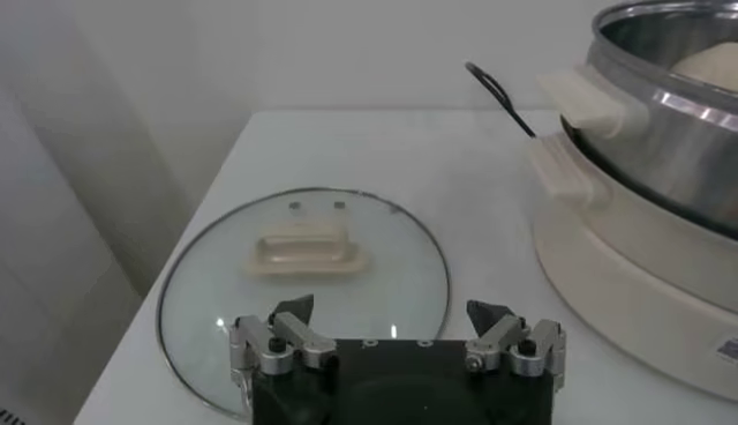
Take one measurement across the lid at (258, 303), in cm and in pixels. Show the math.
True size ≈ 27.8 cm
Opposite edges: (161, 342), (431, 235)
Apparent size = √((431 - 161)² + (342 - 235)²) = 290 px
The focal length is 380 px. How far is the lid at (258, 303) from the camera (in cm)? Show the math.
Distance = focal length × true size / apparent size = 380 × 27.8 / 290 = 36.4 cm
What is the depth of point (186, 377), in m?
0.300
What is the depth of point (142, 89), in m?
0.633
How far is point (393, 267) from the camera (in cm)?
38.5
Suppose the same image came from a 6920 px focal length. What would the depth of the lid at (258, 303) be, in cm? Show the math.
Distance = focal length × true size / apparent size = 6920 × 27.8 / 290 = 663.4 cm
